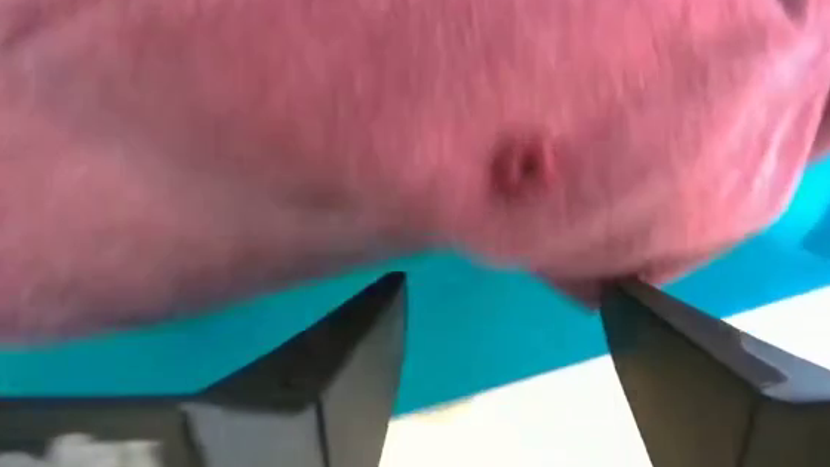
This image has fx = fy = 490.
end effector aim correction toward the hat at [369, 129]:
2.9 cm left, 3.9 cm up
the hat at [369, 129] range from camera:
8.9 cm
